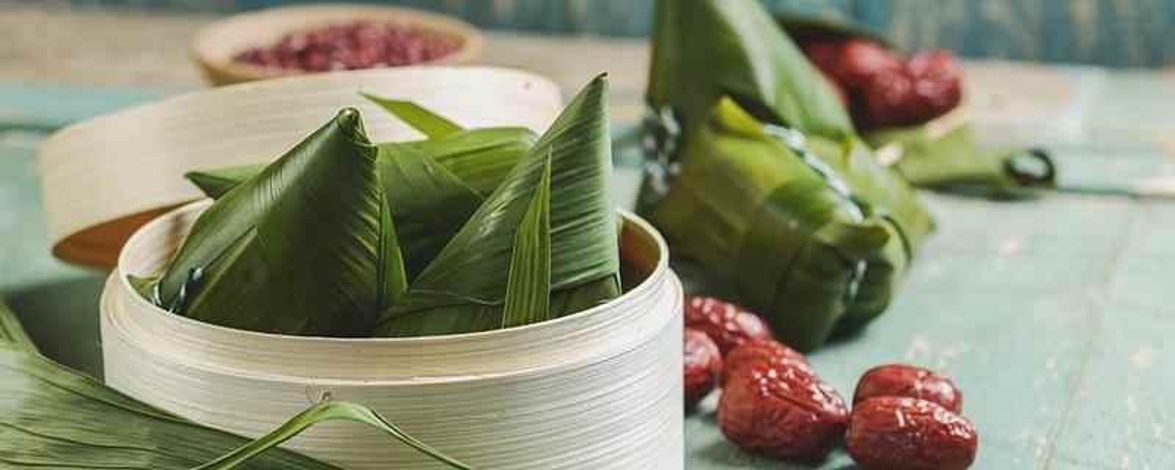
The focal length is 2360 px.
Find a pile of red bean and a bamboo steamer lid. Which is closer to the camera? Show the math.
Pile of red bean: pixel (353, 49), depth: about 101.6 cm
Bamboo steamer lid: pixel (241, 132), depth: about 76.8 cm
Compare the depths: 76.8 < 101.6
Closer: bamboo steamer lid
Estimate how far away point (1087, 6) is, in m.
1.222
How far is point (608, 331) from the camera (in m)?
0.603
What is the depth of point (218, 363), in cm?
59.1
